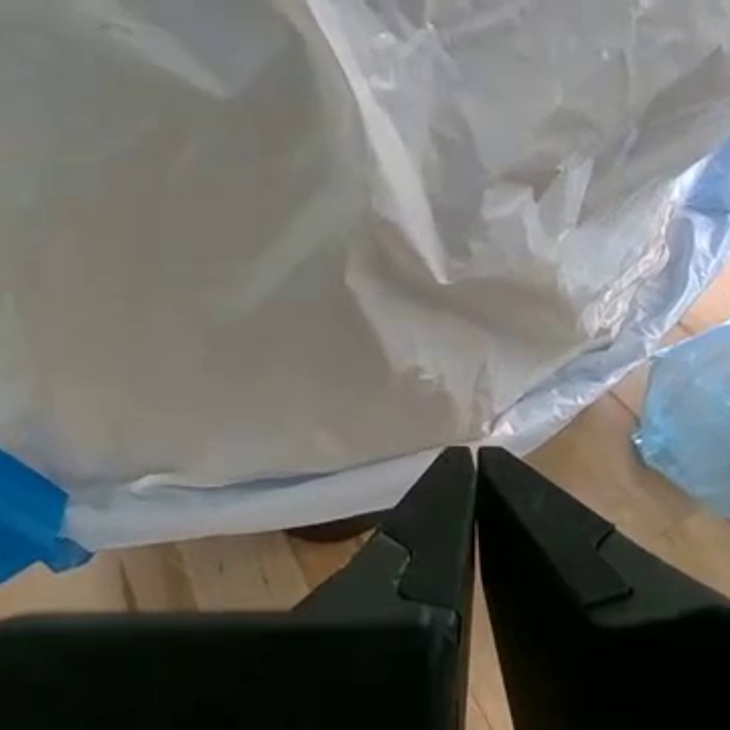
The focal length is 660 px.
Operator: Gripper-to-whitish bag at column 270, row 226 alignment offset, please.
Robot: 4.2 cm left and 3.5 cm up, roughly.
